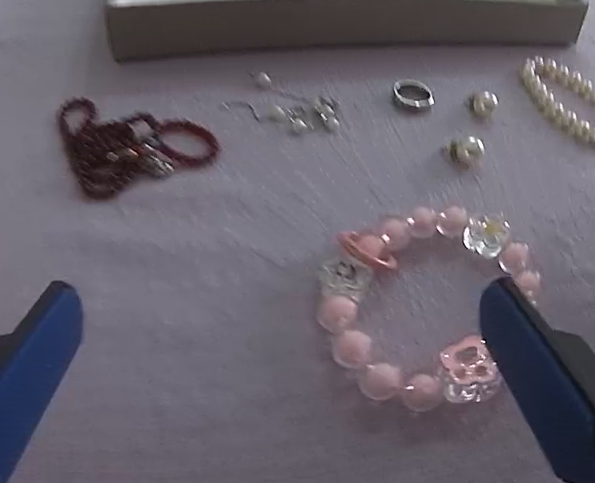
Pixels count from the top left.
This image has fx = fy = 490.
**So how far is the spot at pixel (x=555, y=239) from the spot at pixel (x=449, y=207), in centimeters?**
Around 5.0 cm, point to point.

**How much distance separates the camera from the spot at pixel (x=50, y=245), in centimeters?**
Around 17.1 cm.

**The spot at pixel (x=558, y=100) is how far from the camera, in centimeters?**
It's roughly 25.9 cm from the lens.

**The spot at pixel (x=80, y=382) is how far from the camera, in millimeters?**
It's about 141 mm away.

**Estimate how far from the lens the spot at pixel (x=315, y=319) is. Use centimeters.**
Roughly 16.4 cm from the viewpoint.

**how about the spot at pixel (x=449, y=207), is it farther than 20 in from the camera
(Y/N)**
N

